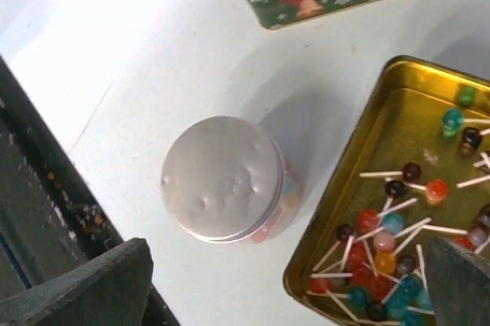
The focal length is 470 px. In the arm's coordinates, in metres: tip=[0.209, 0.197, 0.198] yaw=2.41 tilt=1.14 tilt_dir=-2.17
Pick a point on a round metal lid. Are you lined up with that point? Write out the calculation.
Round metal lid: at (222, 163)
Going straight down, the gripper lands at: (358, 276)
Offset right in the image ≈ -0.078 m
Offset up in the image ≈ 0.071 m
Image right, in the arm's axes = (cos(yaw), sin(yaw)) = (cos(2.41), sin(2.41)) = (-0.744, 0.668)
Image up, in the arm's axes = (-sin(yaw), cos(yaw)) = (-0.668, -0.744)
Move = offset right · image right + offset up · image up = -0.078 · (-0.744, 0.668) + 0.071 · (-0.668, -0.744) = (0.011, -0.105) m
New position = tip + move = (0.209, 0.197) + (0.011, -0.105) = (0.220, 0.092) m
Distance to move = √(0.011² + (-0.105)²) = 0.106 m
Lined up (within 0.02 m)? 0.106 ≥ 0.02, so no
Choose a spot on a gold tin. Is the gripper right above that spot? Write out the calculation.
Gold tin: at (396, 139)
Going straight down, the gripper lands at: (358, 276)
Offset right in the image ≈ 0.031 m
Offset up in the image ≈ 0.097 m
Image right, in the arm's axes = (cos(yaw), sin(yaw)) = (cos(2.41), sin(2.41)) = (-0.744, 0.668)
Image up, in the arm's axes = (-sin(yaw), cos(yaw)) = (-0.668, -0.744)
Move = offset right · image right + offset up · image up = 0.031 · (-0.744, 0.668) + 0.097 · (-0.668, -0.744) = (-0.088, -0.051) m
New position = tip + move = (0.209, 0.197) + (-0.088, -0.051) = (0.121, 0.146) m
Distance to move = √((-0.088)² + (-0.051)²) = 0.102 m
Lined up (within 0.02 m)? 0.102 ≥ 0.02, so no
